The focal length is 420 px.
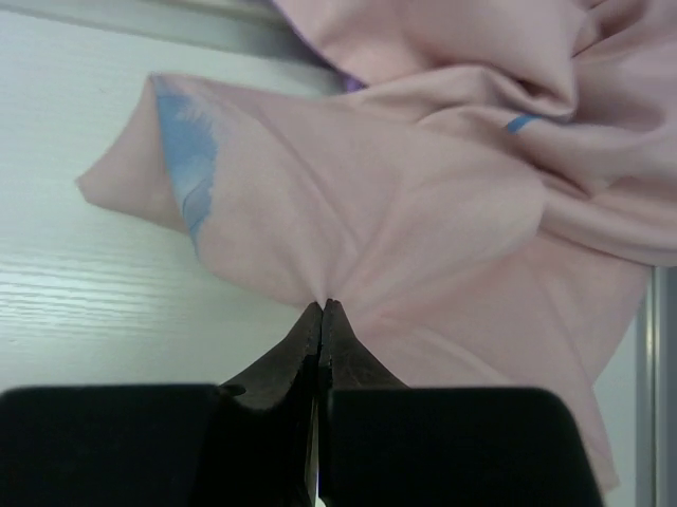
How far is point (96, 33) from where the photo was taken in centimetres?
22.7

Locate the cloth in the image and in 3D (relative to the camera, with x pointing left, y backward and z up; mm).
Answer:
(423, 211), at (-40, -201, 22)

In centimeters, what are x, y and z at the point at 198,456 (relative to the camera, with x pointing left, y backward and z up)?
(1.1, -3.1, -1.5)

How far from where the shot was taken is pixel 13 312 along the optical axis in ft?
0.659

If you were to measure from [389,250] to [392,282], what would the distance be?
0.049 feet

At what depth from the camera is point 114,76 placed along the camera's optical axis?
0.742ft

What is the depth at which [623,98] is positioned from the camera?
20.3 centimetres

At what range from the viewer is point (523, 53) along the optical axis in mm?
201

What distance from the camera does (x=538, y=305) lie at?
25.0 cm

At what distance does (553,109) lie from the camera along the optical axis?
210 millimetres

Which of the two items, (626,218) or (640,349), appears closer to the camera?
(626,218)

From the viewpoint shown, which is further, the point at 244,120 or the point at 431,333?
the point at 431,333

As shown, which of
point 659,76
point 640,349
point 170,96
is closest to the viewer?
point 170,96

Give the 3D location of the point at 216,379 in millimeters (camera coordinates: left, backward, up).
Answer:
(66, -221, -65)

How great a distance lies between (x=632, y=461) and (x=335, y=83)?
1.041ft

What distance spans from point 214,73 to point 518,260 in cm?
21.0

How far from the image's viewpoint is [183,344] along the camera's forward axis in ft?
0.717

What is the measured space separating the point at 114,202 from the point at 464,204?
174mm
